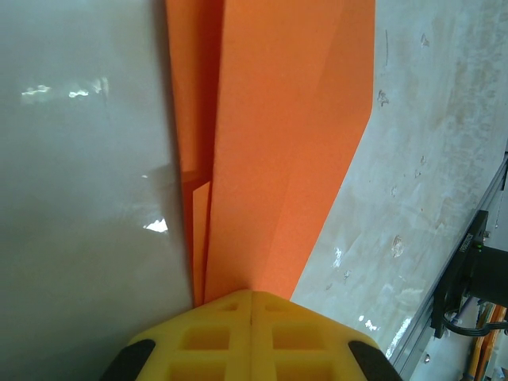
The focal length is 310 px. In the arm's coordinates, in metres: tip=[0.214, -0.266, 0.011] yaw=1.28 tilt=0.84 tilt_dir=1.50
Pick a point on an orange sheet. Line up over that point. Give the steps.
Orange sheet: pixel (297, 61)
Where the gripper would land: (246, 304)
Gap right in the image ≈ 0.009 m
Gap up in the image ≈ 0.070 m
Image right, in the arm's axes = (cos(yaw), sin(yaw)) = (cos(1.28), sin(1.28)) = (0.287, 0.958)
Image up, in the arm's axes = (-sin(yaw), cos(yaw)) = (-0.958, 0.287)
Move = gap right × image right + gap up × image up = 0.009 × (0.287, 0.958) + 0.070 × (-0.958, 0.287) = (-0.064, 0.029) m
New position = tip + move = (0.214, -0.266) + (-0.064, 0.029) = (0.150, -0.237) m
Distance to move = √((-0.064)² + 0.029²) = 0.070 m
Already lined up (within 0.02 m)? 0.070 ≥ 0.02, so no
